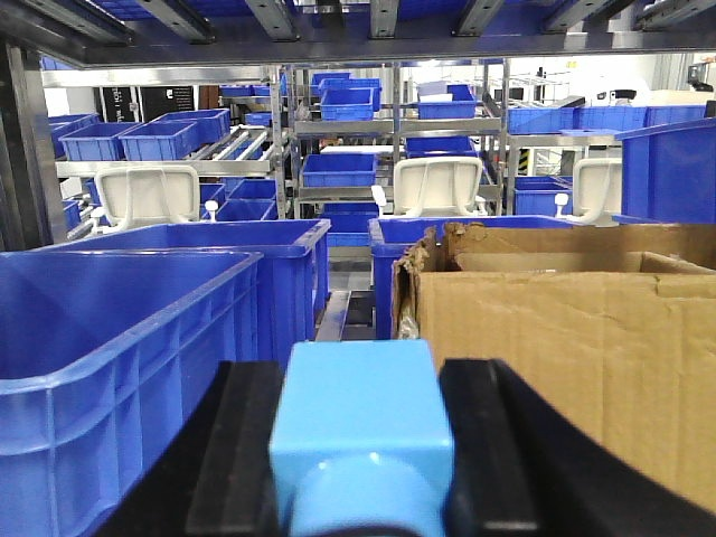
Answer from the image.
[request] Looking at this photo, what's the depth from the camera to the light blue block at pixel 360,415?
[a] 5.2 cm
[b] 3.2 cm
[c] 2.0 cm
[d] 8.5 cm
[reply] d
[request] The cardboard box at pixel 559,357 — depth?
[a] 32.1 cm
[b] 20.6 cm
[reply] a
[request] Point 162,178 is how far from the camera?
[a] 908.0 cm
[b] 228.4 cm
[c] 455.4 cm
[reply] b
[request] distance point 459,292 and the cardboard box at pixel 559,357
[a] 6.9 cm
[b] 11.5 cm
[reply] a
